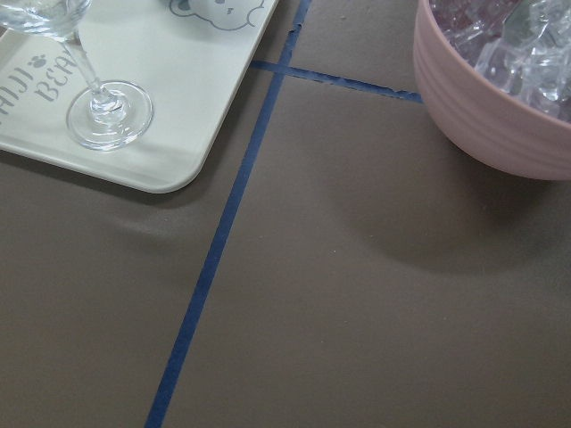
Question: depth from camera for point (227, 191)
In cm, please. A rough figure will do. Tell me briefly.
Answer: From the viewpoint of this photo, point (227, 191) is 32 cm away.

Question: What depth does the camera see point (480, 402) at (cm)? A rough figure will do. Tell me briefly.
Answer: Point (480, 402) is at a depth of 26 cm.

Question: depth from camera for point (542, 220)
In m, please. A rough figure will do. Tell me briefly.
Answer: The range from the camera to point (542, 220) is 0.31 m.

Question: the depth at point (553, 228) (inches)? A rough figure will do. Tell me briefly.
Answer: Point (553, 228) has a depth from the camera of 12 in.

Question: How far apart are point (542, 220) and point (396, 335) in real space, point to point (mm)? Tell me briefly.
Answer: The distance from point (542, 220) to point (396, 335) is 146 mm.

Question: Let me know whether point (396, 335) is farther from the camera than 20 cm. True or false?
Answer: True

